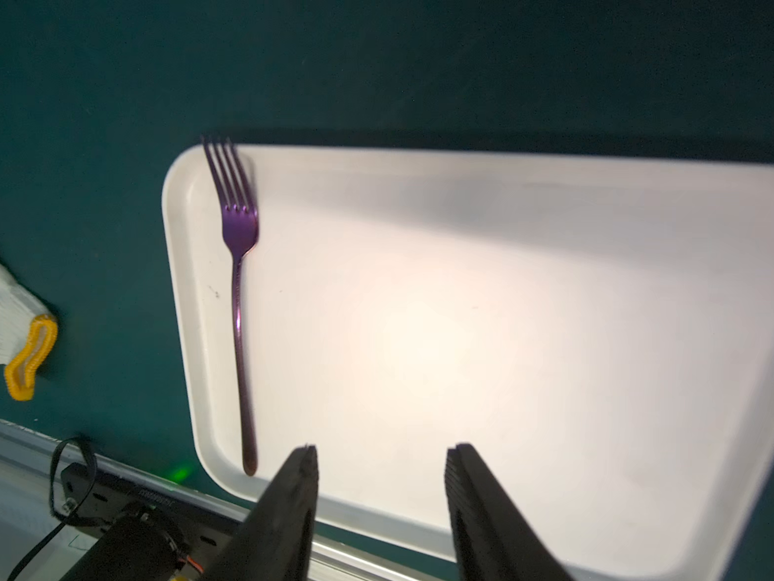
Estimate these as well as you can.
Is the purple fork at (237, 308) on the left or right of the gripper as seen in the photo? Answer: Left.
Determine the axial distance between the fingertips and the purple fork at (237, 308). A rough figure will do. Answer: Approximately 11 centimetres.
